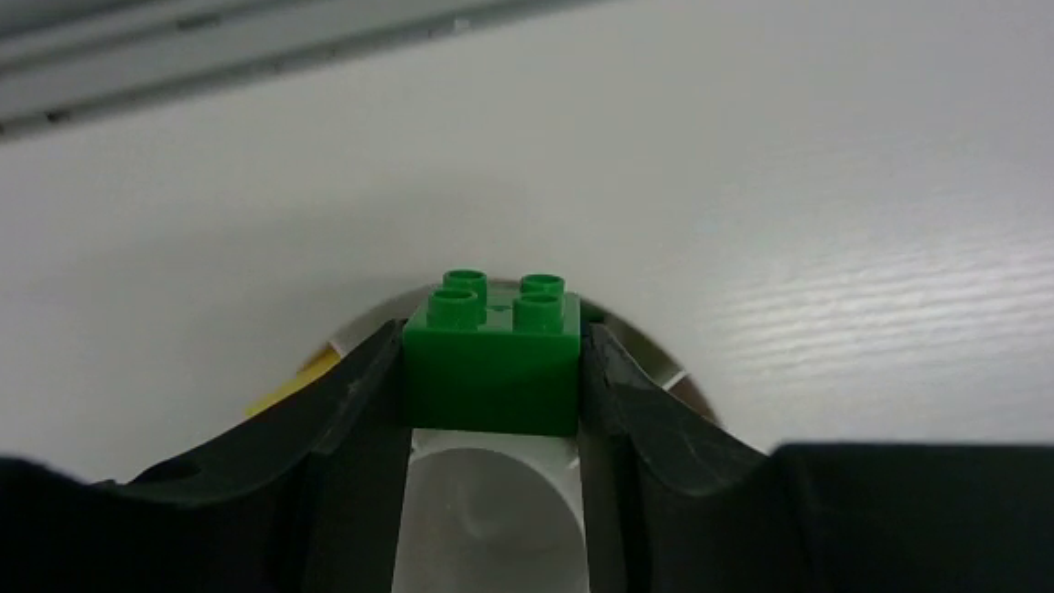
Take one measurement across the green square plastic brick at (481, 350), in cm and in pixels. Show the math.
Actual size ≈ 3.1 cm
Endpoints: (404, 346), (579, 356)
Size in the image = √((579 − 404)² + (356 − 346)²) = 175 px
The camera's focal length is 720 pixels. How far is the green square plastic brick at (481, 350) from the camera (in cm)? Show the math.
Depth = focal length × actual size ÷ size in the image = 720 × 3.1 ÷ 175 = 12.8 cm
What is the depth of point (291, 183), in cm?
31.2
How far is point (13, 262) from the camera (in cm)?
32.8
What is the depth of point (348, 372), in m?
0.112
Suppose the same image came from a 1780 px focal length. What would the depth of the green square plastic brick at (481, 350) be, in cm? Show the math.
Depth = focal length × actual size ÷ size in the image = 1780 × 3.1 ÷ 175 = 31.5 cm
